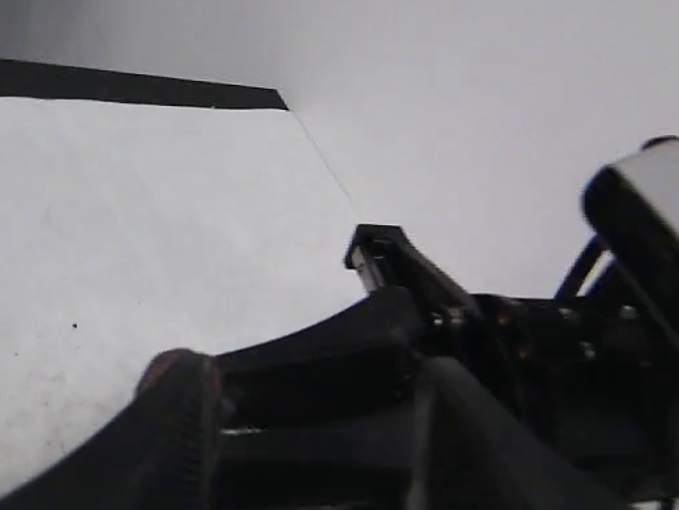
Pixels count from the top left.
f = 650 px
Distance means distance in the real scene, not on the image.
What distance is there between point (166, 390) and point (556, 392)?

Somewhere around 11 centimeters.

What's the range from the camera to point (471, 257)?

It's about 80 centimeters away.

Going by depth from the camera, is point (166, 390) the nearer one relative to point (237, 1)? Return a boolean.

True

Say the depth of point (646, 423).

That's 19 centimeters.

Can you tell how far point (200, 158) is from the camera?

Its depth is about 70 centimeters.

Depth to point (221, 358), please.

Estimated at 17 centimeters.

